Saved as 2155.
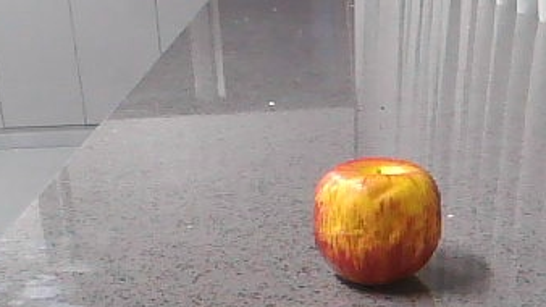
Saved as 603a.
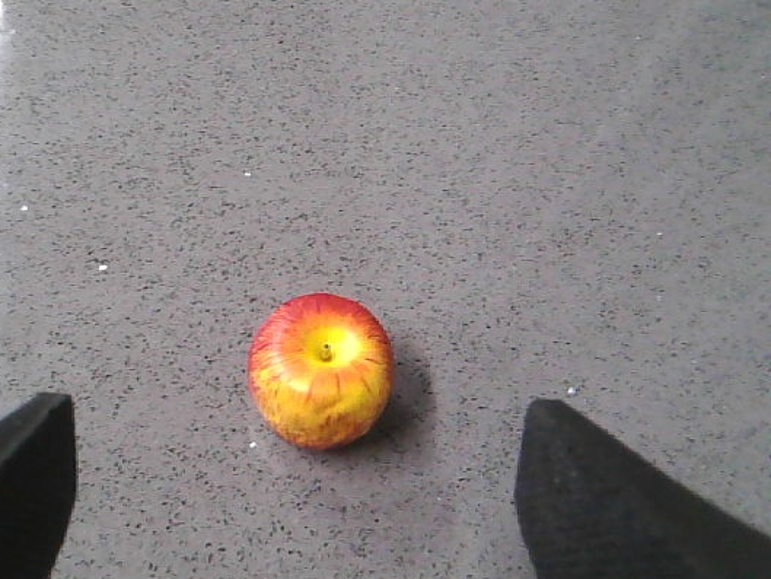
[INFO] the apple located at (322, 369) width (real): 0.07 m
